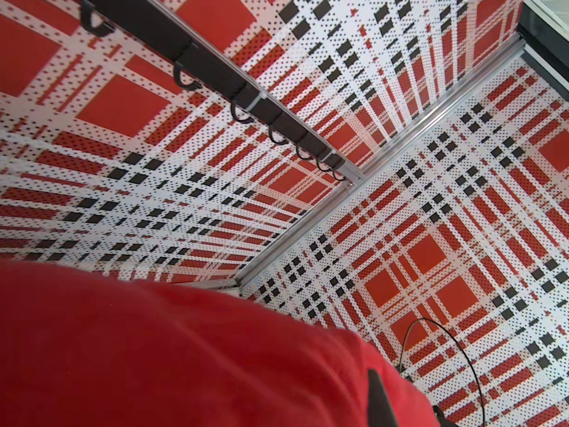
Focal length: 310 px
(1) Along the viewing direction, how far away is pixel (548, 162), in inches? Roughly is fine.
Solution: approx. 25 inches
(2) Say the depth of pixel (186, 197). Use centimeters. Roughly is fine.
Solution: approx. 60 centimeters
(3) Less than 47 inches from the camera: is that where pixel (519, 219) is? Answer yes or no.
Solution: yes
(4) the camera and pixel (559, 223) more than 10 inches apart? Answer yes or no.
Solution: yes
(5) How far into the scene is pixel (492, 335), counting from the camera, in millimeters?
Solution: approx. 650 millimeters
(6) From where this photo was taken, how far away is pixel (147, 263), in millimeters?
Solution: approx. 727 millimeters
